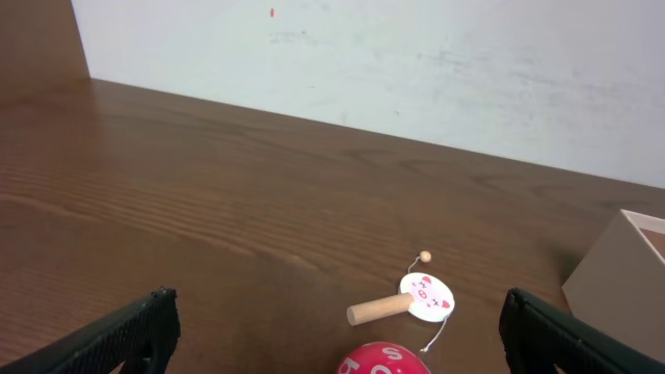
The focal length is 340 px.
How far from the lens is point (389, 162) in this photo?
0.524m

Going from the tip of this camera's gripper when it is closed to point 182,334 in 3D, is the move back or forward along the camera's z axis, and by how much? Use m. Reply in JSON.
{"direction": "forward", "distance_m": 0.154}

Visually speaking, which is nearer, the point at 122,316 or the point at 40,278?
the point at 122,316

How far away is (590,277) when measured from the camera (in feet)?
1.002

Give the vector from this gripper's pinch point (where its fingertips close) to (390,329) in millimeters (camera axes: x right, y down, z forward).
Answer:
(46, 83, 182)

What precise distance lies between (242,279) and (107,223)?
0.155 metres

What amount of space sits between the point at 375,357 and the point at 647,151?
0.619 metres

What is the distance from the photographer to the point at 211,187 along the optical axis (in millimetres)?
407

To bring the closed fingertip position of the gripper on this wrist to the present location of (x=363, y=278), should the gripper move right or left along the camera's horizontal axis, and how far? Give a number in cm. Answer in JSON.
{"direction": "right", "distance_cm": 2.7}

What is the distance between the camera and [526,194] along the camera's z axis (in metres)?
0.499

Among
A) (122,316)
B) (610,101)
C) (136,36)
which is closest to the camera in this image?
(122,316)

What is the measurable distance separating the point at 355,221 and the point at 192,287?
0.185m

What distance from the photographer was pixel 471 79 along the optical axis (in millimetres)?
532

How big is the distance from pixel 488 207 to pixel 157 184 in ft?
1.392

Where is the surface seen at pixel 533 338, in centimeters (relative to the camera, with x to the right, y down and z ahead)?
(4.8, 3.6, 8.1)

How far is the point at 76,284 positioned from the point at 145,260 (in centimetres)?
5.2

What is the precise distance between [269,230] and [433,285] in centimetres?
17.4

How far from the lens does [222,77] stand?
604 millimetres

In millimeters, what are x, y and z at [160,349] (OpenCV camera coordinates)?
(-46, 42, 88)

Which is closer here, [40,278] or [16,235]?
[40,278]

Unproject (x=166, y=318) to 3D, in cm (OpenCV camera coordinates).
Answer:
(-4.6, 3.6, 9.1)

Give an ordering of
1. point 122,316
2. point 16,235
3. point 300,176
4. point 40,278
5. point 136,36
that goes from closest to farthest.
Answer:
point 122,316 → point 40,278 → point 16,235 → point 300,176 → point 136,36

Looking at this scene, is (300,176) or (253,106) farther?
(253,106)

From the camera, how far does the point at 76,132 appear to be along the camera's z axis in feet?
1.536

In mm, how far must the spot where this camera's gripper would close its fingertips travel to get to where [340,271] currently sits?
233

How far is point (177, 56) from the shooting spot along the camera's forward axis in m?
0.598

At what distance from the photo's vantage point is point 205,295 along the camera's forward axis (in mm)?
280
